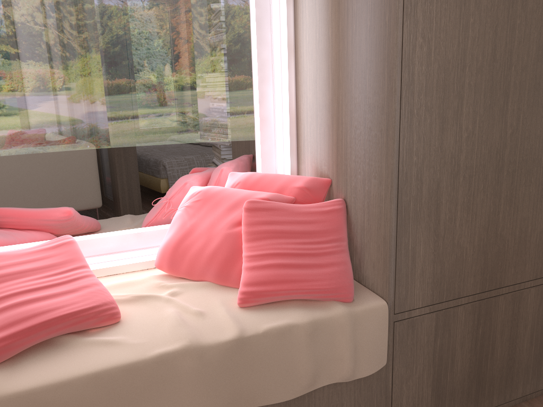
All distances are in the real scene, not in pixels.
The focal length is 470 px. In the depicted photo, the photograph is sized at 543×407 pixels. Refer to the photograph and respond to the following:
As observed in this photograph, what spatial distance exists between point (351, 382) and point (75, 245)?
36.9 inches

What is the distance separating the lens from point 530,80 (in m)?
1.42

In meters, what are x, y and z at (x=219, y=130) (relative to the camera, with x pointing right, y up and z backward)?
(-0.20, 0.28, -1.82)

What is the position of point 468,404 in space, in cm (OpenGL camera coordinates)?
(67, -69, -161)

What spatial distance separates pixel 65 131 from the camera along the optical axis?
161 cm

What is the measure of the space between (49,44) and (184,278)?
887 millimetres

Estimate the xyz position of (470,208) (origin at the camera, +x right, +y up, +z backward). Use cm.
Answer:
(60, -1, -143)

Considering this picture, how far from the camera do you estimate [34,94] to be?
155cm

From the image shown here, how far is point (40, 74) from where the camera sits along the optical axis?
60.9 inches

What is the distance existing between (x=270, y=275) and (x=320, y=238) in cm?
20

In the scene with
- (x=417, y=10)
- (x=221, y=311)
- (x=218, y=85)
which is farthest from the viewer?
(x=218, y=85)

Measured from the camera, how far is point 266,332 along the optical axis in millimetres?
1235

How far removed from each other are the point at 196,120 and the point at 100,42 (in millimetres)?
419

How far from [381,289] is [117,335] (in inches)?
29.7

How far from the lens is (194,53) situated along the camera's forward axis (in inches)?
67.9

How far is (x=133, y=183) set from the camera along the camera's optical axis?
1736mm

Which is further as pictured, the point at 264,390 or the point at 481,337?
the point at 481,337

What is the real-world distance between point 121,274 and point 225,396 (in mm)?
648

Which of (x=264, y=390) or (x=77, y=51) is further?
(x=77, y=51)

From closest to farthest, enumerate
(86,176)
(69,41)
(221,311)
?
(221,311), (69,41), (86,176)

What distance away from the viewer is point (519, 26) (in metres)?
1.36

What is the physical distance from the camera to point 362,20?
133 centimetres
